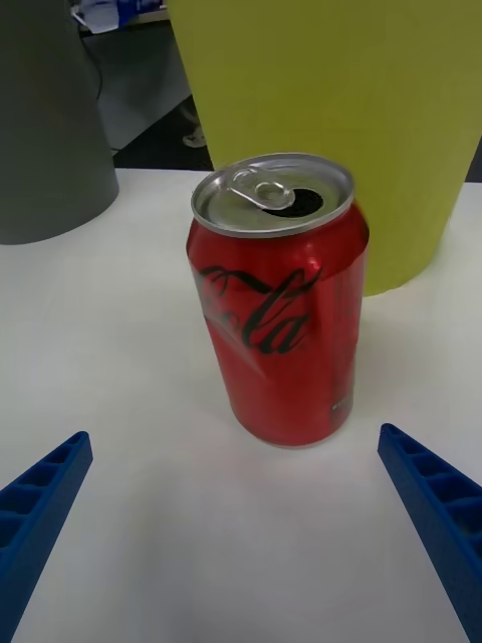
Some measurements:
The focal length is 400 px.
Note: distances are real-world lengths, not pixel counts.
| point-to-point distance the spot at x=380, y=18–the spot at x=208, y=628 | 23.8 cm. |
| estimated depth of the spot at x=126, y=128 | 240.9 cm. |
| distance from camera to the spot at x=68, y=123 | 34.8 cm. |
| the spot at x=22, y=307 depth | 31.3 cm. |
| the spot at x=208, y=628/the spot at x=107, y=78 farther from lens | The spot at x=107, y=78. |
